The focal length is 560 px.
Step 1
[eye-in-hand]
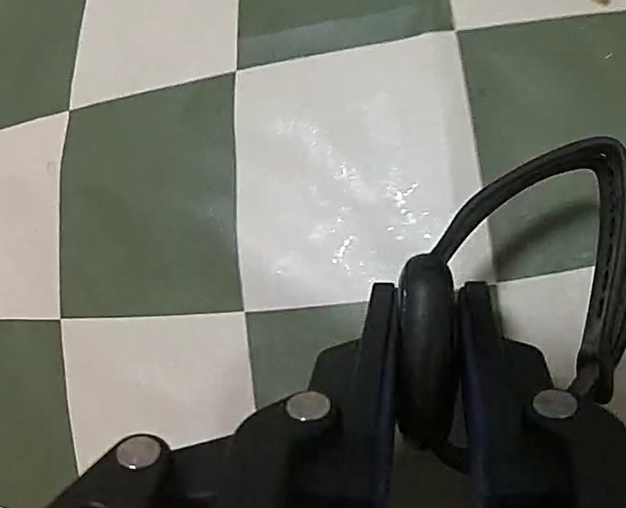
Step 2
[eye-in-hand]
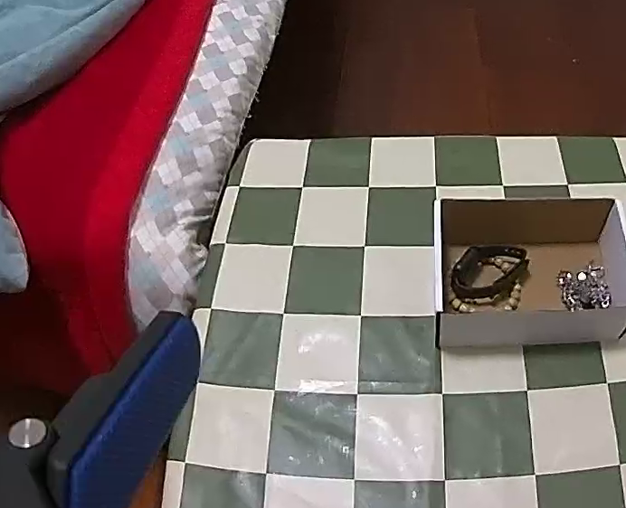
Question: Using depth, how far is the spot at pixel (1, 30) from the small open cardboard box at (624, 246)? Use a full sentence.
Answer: The spot at pixel (1, 30) and the small open cardboard box at (624, 246) sit about 33.1 in from each other.

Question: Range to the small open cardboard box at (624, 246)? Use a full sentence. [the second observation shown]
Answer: The small open cardboard box at (624, 246) has a depth from the camera of 17.9 in.

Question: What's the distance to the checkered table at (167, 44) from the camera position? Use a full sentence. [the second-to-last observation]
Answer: The checkered table at (167, 44) appears at a camera distance of 7.7 in.

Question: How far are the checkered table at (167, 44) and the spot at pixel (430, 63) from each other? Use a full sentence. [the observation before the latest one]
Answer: distance from the checkered table at (167, 44) to the spot at pixel (430, 63) is roughly 3.9 in

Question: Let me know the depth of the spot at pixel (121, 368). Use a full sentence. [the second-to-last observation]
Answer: The spot at pixel (121, 368) lies at roughly 7.2 in from the camera.

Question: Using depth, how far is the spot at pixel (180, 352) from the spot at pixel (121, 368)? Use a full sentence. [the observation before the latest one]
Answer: The estimated distance from the spot at pixel (121, 368) to the spot at pixel (180, 352) is 1.0 in.

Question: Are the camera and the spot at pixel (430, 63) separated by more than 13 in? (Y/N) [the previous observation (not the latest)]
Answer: N

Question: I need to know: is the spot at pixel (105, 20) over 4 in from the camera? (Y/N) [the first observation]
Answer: Y

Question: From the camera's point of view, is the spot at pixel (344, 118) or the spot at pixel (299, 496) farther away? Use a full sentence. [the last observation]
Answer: When the spot at pixel (299, 496) and the spot at pixel (344, 118) are compared by camera distance, the farther is the spot at pixel (344, 118).

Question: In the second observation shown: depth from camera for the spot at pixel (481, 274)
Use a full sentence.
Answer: From where the picture was taken, the spot at pixel (481, 274) is about 21.3 in away.

